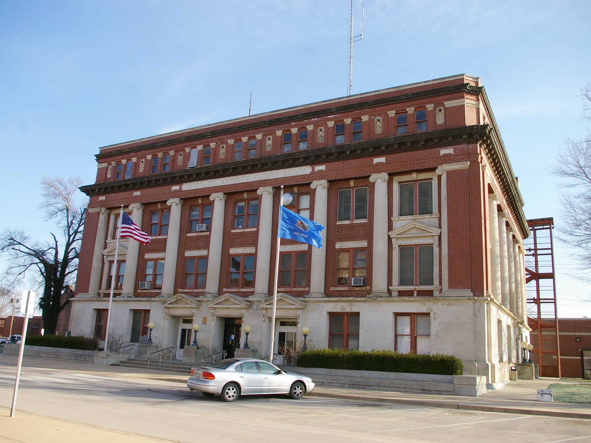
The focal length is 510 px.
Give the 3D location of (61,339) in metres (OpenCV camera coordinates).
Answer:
(-16.74, 8.42, 36.00)

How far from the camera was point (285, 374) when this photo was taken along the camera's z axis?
18482 millimetres

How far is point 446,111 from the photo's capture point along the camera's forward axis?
29622 mm

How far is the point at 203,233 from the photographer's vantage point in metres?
36.2

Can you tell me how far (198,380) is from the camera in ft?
55.3

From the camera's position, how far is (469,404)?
60.7 ft

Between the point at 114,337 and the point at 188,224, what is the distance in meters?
9.55

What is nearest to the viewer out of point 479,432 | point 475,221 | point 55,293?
point 479,432

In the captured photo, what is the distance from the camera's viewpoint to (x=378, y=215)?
98.1ft

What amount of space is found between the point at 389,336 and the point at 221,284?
12371 mm

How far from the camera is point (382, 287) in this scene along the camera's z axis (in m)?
28.6

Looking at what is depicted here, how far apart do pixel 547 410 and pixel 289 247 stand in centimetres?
1853

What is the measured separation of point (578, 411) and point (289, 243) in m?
19.3

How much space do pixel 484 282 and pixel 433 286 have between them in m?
2.60

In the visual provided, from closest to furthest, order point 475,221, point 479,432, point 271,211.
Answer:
point 479,432 < point 475,221 < point 271,211

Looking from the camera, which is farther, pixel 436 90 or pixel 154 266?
pixel 154 266

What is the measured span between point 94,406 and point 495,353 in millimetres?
22296

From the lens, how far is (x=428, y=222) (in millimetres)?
28822

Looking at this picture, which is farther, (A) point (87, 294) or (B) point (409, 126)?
(A) point (87, 294)

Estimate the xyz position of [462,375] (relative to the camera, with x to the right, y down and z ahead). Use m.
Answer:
(7.65, 7.07, 23.34)

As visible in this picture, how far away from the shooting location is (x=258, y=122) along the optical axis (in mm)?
35620

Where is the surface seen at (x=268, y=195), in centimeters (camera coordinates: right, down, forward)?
(-179, -173, 3395)

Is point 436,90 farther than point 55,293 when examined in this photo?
No
